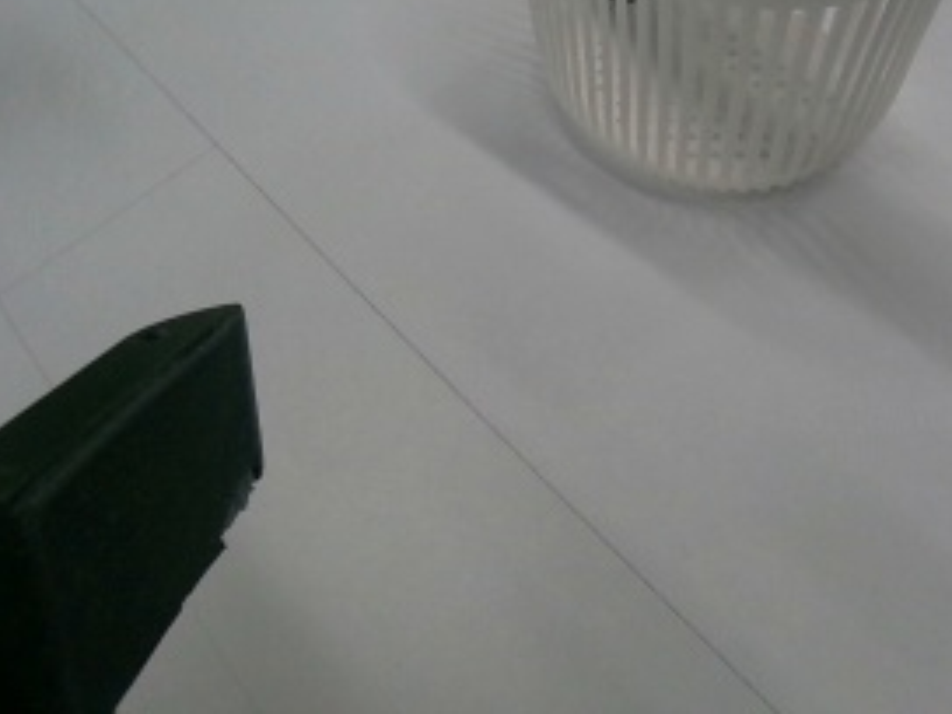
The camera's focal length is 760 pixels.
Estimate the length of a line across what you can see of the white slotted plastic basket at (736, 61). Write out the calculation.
Actual span ≈ 11.5 cm
Edges: (533, 33), (922, 33)
Span in the image = 922 - 533 = 389 px
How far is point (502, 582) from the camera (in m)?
0.199
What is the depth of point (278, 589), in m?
0.204
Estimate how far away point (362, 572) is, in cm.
20.4
